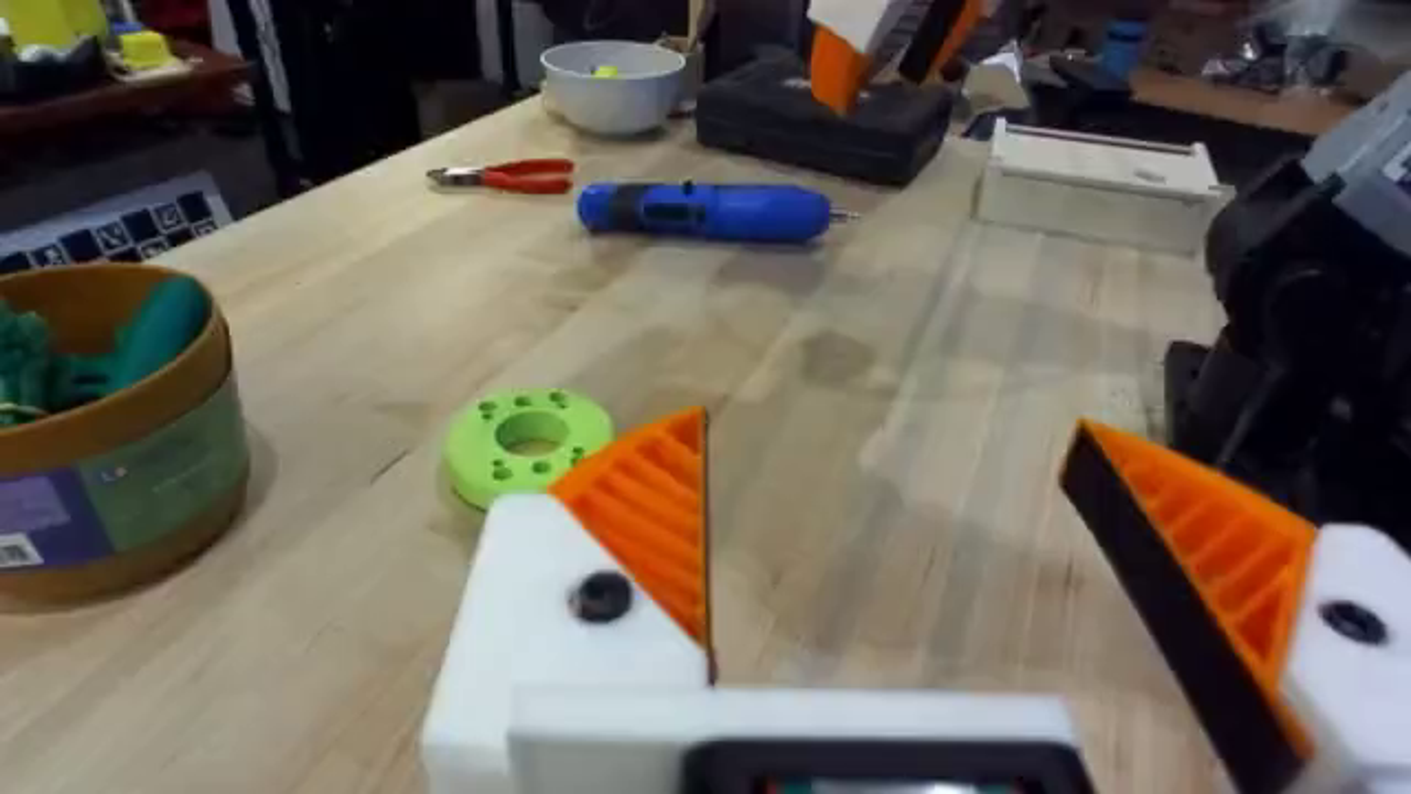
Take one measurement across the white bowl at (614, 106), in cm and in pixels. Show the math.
Real size ≈ 13.6 cm
Edge pixels: (545, 87), (677, 87)
Size in pixels = 677 - 545 = 132 px
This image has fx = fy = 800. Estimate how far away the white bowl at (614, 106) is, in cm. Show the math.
Depth = focal length · real size / size in pixels = 800 · 13.6 / 132 = 82.4 cm
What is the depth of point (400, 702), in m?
0.316
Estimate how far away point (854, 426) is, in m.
0.473
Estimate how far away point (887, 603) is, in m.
0.368
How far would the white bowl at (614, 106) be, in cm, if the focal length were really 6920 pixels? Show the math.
Depth = focal length · real size / size in pixels = 6920 · 13.6 / 132 = 713.0 cm
